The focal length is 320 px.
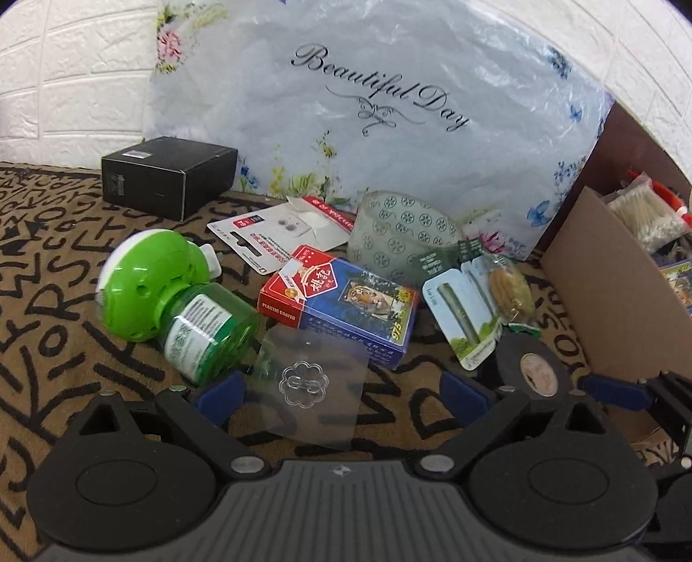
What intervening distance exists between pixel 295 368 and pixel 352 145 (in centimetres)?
22.5

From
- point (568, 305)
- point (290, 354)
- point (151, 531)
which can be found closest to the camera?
point (151, 531)

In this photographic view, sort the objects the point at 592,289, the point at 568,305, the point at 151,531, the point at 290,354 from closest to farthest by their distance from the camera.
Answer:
1. the point at 151,531
2. the point at 290,354
3. the point at 592,289
4. the point at 568,305

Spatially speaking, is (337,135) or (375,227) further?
(337,135)

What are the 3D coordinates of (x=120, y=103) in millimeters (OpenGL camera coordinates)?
(-250, 215, -252)

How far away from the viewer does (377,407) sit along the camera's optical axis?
0.16 m

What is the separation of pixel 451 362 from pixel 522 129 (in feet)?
0.79

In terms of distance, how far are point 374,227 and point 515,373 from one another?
0.459 feet

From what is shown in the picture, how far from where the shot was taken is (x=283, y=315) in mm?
182

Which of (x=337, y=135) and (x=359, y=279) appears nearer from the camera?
(x=359, y=279)

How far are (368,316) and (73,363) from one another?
0.565 ft

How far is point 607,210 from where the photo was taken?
0.775ft

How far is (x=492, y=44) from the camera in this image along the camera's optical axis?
202 mm

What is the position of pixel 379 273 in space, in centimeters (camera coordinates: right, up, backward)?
(2.8, 1.4, -23.5)

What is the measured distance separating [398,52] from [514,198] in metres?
0.19

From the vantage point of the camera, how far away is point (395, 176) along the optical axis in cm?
30.5

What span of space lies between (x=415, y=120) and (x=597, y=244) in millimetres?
225

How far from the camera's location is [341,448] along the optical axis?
5.54 inches

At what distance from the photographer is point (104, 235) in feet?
0.66

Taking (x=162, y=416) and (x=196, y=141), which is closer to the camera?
(x=162, y=416)

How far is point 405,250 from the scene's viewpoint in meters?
0.22

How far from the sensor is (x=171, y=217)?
0.23m

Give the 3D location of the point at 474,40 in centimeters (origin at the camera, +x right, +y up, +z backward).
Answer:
(12.0, 22.7, -20.3)
